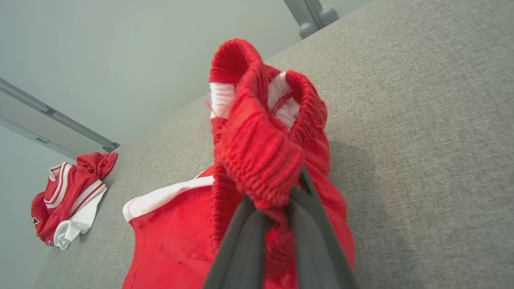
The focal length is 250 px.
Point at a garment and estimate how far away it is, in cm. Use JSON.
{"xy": [64, 205], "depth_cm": 38.3}
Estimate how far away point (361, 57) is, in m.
0.23
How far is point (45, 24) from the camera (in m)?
0.60
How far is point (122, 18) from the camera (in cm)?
59.2
